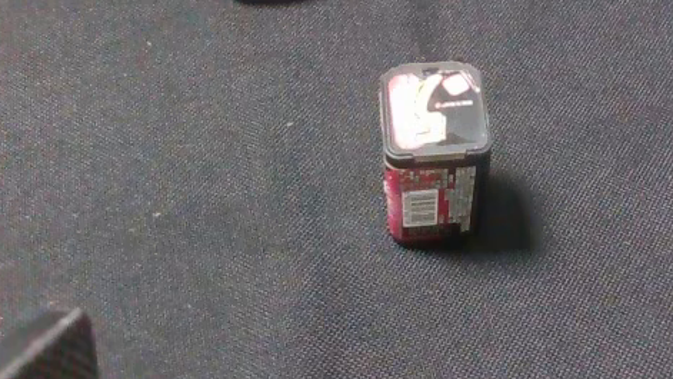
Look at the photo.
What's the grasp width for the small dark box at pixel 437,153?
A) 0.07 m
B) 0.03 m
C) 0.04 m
C)
